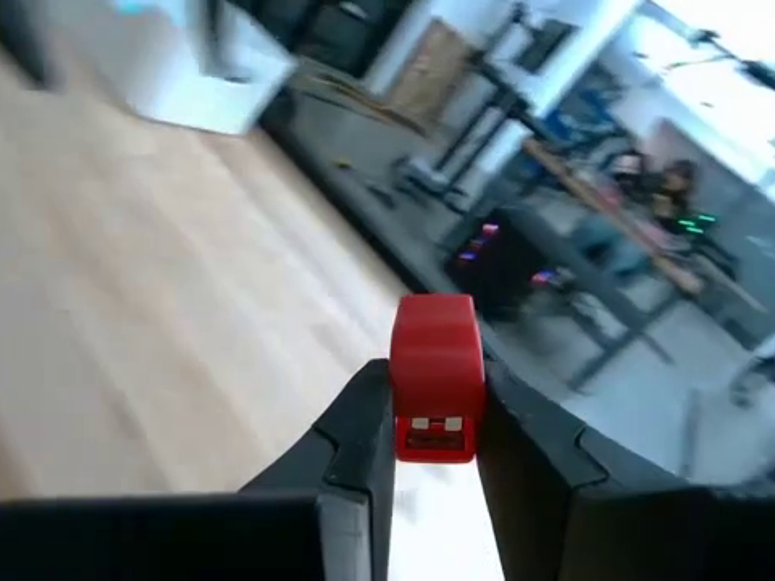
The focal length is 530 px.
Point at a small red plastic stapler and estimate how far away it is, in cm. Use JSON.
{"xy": [438, 380], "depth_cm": 9.5}
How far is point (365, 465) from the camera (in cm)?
6.4
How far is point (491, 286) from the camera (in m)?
2.875
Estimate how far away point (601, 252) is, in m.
3.179
